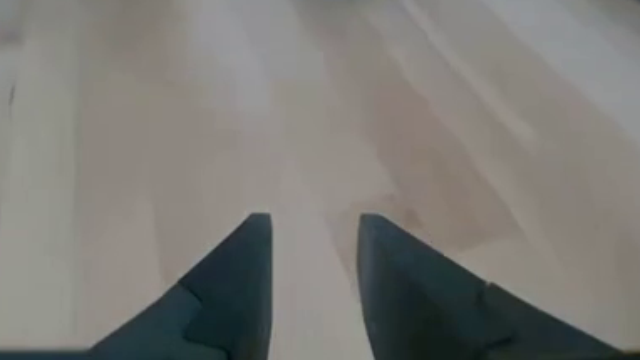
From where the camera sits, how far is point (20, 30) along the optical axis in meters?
0.47

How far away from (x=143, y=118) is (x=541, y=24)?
0.30 meters

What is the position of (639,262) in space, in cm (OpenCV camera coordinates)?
(15.1, 3.9, 27.6)

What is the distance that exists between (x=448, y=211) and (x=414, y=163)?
40 millimetres

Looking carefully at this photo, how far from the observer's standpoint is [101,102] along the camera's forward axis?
39.0 centimetres

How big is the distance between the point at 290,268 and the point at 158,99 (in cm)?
18.0

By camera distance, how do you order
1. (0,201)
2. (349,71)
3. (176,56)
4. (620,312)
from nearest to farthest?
(620,312) → (0,201) → (349,71) → (176,56)

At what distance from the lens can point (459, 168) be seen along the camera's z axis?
324mm

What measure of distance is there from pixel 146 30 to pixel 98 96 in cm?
8.9

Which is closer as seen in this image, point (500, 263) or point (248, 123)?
point (500, 263)

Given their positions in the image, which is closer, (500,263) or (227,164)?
(500,263)

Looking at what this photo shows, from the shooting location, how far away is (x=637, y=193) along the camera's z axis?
0.996ft

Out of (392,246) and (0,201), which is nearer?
(392,246)

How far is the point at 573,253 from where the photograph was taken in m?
0.28

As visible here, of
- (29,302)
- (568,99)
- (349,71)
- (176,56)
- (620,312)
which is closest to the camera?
(620,312)

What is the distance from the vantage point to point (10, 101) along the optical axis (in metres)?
0.40

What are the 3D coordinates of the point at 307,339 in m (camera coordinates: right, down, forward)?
(-0.007, 0.074, 0.259)

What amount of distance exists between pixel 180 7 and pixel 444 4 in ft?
0.75

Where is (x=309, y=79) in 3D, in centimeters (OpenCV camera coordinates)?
(-0.9, -7.3, 39.0)

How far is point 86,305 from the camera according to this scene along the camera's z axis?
0.28 meters

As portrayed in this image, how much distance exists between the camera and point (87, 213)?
0.32 meters

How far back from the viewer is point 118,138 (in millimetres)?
363

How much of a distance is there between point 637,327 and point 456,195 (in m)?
0.10
